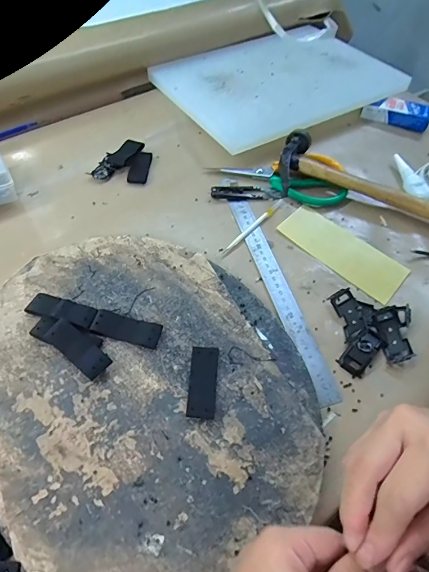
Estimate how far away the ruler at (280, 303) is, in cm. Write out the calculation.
Edges: (238, 201), (333, 404)
Real size across the line of sight: about 25.2 cm
Size in the image = sqrt((333 - 238)^2 + (404 - 201)^2) = 224 px
Focal length: about 380 px
Distance = focal length * real size / size in the image = 380 * 25.2 / 224 = 42.8 cm
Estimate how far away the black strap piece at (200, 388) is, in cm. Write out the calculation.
Edges: (206, 347), (200, 419)
Real size across the line of sight: about 6.6 cm
Size in the image = sqrt((206 - 200)^2 + (419 - 347)^2) = 72 px
Distance = focal length * real size / size in the image = 380 * 6.6 / 72 = 34.8 cm
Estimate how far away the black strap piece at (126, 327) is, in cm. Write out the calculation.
Edges: (93, 320), (160, 338)
Real size across the line of sight: about 6.8 cm
Size in the image = sqrt((160 - 93)^2 + (338 - 320)^2) = 69 px
Distance = focal length * real size / size in the image = 380 * 6.8 / 69 = 37.4 cm
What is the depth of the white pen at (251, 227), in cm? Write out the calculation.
Edges: (220, 255), (283, 200)
Real size across the line of sight: about 10.4 cm
Size in the image = sqrt((283 - 220)^2 + (255 - 200)^2) = 84 px
Distance = focal length * real size / size in the image = 380 * 10.4 / 84 = 47.0 cm
